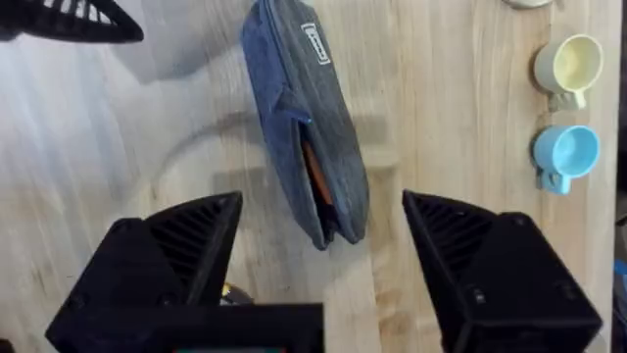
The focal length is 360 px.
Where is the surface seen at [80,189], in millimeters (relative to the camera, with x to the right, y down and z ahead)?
(-231, 18, 348)

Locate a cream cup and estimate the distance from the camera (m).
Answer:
(568, 63), 0.381 m

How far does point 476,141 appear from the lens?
0.399m

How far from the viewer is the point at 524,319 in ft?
0.332

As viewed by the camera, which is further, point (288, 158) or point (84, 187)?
point (84, 187)

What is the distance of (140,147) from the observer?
0.349m

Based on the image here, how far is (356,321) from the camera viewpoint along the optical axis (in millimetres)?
418

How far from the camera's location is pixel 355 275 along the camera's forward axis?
407mm

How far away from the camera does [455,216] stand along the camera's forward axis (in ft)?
0.503

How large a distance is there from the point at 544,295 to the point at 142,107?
347mm

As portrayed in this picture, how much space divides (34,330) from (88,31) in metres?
0.340

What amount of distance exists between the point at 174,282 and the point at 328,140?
186mm

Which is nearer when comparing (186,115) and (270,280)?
(186,115)

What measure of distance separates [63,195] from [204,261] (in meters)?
0.296

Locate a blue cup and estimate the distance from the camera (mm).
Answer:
(563,151), 394 mm

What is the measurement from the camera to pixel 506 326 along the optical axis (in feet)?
0.331

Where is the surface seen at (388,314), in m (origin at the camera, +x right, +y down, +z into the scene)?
(0.083, 0.169, 0.423)

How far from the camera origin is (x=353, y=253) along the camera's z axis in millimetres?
402

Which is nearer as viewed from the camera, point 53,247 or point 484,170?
point 53,247

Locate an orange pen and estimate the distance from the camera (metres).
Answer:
[315, 174], 0.294 metres
